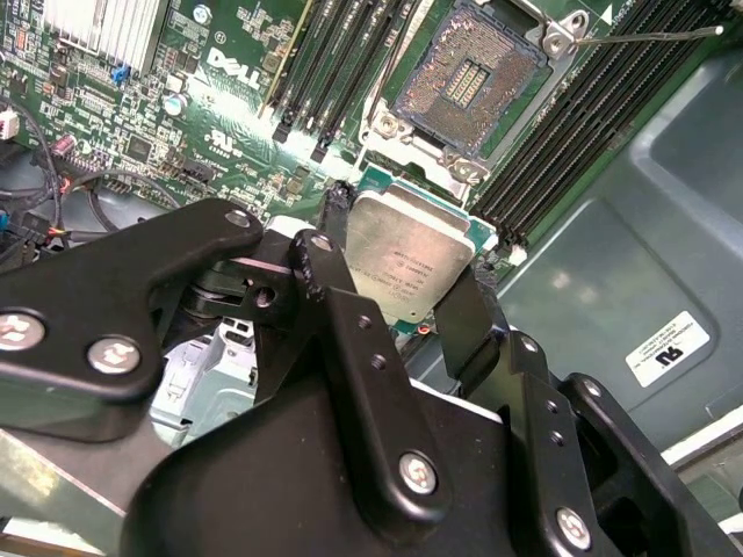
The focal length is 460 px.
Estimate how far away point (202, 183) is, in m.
0.26
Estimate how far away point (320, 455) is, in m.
0.07
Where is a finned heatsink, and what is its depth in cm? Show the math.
Position in the image: (114, 29)
Endpoints: (59, 35), (158, 35)
Size in the image = 158 - 59 = 99 px
Real size ≈ 4.6 cm
Distance = focal length * real size / size in the image = 460 * 4.6 / 99 = 21.4 cm
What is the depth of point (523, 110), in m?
0.23
